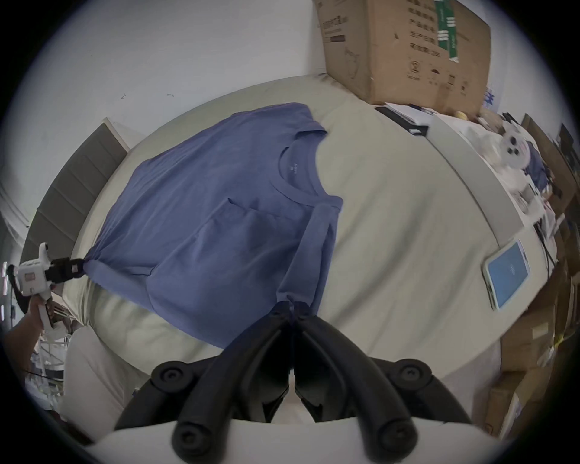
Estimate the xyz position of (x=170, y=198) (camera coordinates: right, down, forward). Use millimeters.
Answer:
(-232, -67, 280)

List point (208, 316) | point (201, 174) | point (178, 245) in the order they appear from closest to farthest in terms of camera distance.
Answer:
point (208, 316) → point (178, 245) → point (201, 174)

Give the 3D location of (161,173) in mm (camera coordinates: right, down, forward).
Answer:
(-334, -154, 351)

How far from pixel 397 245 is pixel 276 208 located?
0.156m

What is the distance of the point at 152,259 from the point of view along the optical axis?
0.713 feet

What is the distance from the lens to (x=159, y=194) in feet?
0.980

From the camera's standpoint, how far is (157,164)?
397 millimetres

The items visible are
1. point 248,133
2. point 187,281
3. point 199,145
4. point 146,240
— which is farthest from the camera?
point 199,145

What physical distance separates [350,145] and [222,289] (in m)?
0.299

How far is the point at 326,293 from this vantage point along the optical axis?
0.162m

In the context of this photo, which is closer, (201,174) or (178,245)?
(178,245)

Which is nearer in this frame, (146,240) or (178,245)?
(178,245)

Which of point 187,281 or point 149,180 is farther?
point 149,180

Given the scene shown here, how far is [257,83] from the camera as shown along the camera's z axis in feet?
2.384

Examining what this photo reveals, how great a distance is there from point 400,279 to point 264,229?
16.6 cm

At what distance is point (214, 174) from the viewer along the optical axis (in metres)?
0.284

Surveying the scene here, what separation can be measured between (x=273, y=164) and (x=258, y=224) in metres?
0.113

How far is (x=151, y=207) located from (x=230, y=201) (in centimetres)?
20.9

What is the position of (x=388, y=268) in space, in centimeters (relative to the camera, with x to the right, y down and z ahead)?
(10.4, 3.8, 16.1)

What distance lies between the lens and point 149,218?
268mm

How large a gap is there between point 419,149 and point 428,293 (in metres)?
0.269

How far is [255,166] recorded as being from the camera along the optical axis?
10.57 inches

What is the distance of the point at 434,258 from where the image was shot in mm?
152
